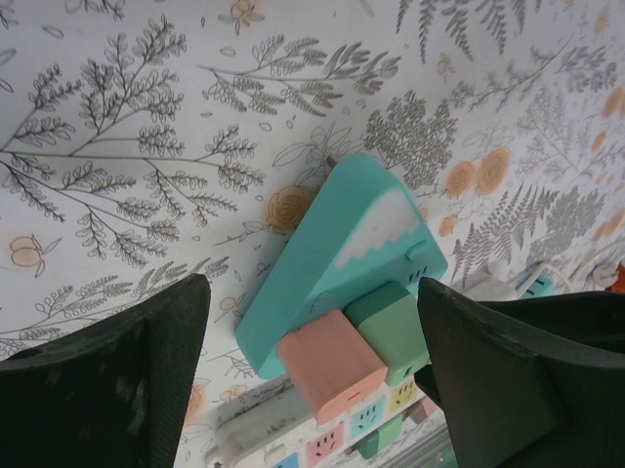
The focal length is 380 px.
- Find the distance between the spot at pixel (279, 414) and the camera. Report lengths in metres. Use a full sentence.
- From the viewpoint of this photo, the spot at pixel (279, 414) is 0.267 m away.
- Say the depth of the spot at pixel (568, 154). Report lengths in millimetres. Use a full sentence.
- The camera is separated from the spot at pixel (568, 154) by 367 mm.
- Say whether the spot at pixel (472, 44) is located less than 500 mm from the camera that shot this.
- yep
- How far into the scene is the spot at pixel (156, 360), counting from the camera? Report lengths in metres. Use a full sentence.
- The spot at pixel (156, 360) is at a depth of 0.100 m.
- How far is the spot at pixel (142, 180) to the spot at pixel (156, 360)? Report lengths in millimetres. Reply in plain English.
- Straight-line distance, the spot at pixel (142, 180) to the spot at pixel (156, 360): 91 mm.
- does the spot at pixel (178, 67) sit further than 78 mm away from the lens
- yep
